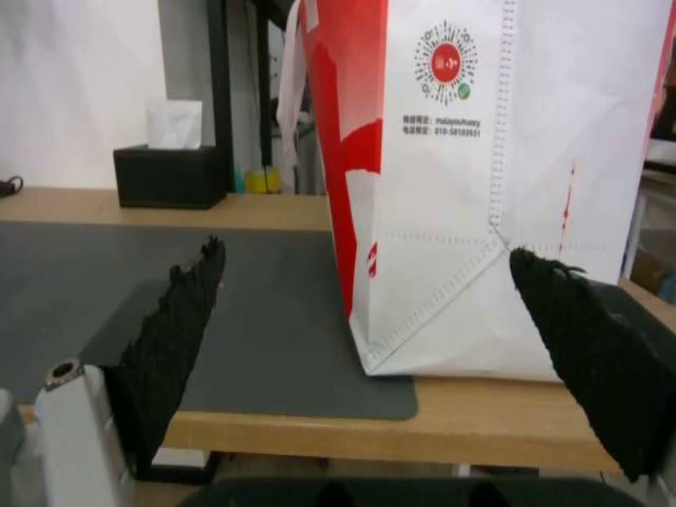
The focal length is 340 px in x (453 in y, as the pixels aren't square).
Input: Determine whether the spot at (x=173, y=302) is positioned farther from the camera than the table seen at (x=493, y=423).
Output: no
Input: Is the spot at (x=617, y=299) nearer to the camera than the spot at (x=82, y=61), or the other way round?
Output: the spot at (x=617, y=299)
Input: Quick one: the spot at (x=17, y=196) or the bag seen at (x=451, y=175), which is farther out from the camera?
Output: the spot at (x=17, y=196)
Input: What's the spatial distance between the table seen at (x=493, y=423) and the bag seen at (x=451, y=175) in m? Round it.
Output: 0.15 m
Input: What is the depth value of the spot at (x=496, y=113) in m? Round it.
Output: 0.25 m
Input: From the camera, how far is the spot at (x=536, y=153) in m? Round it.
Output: 0.25 m
